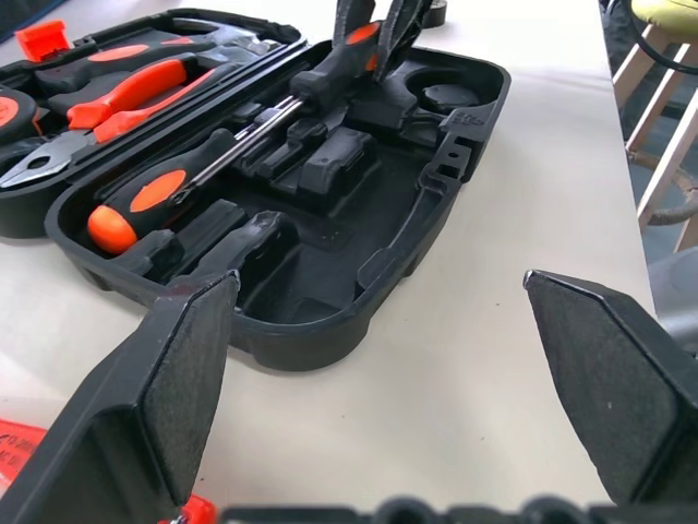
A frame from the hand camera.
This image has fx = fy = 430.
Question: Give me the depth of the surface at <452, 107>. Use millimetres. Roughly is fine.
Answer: 249

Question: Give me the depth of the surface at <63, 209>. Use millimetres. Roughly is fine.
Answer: 172

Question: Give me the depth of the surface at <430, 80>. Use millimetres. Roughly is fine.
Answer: 274

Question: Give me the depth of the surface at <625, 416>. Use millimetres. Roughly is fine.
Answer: 67

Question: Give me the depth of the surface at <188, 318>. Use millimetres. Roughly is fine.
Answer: 74

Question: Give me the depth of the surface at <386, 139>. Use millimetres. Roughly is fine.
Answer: 241

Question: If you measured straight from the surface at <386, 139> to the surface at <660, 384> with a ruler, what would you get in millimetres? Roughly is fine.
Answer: 201

